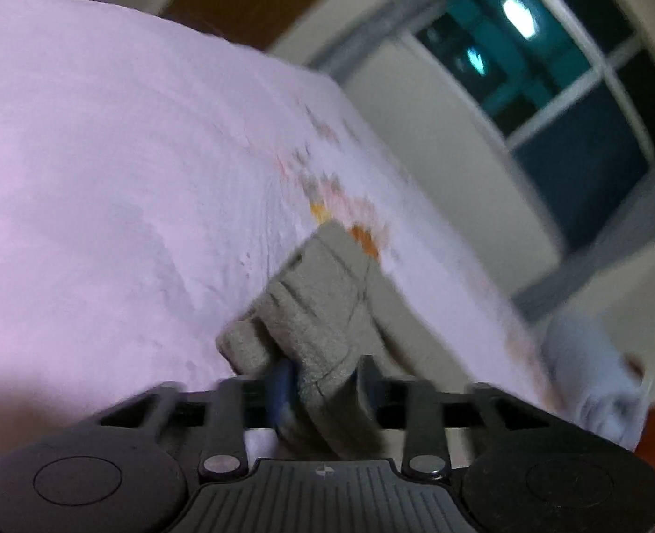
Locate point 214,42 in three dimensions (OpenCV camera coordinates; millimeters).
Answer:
(-175, -354, 449)

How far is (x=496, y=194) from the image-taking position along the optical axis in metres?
1.707

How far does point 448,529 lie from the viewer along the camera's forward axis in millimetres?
43

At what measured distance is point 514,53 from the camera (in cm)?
144.7

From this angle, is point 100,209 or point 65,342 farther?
point 100,209

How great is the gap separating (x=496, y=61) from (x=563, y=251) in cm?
115.0

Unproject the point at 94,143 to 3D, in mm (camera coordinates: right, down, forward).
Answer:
(-126, -68, 151)

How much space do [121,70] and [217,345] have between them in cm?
22.7

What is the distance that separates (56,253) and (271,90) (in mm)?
487

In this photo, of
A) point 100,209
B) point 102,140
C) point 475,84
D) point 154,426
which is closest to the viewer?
point 154,426

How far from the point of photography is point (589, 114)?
1448mm

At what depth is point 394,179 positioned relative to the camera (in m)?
0.867

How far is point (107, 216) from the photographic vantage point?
0.449ft

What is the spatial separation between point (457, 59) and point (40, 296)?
1984mm

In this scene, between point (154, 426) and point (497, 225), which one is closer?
point (154, 426)

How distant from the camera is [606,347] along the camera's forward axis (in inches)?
40.25

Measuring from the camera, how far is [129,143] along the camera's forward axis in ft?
0.579
